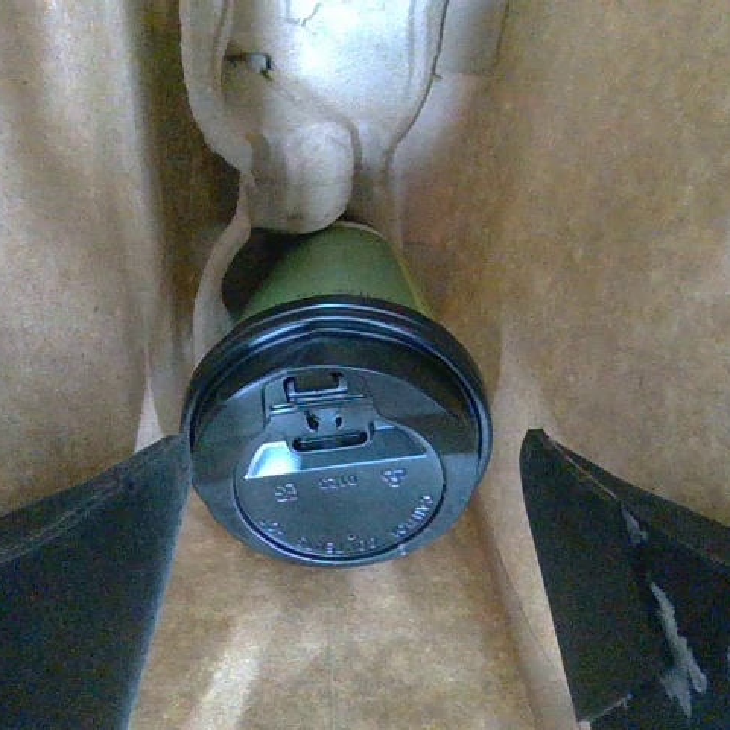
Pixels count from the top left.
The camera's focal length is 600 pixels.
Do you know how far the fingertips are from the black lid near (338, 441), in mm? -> 5 mm
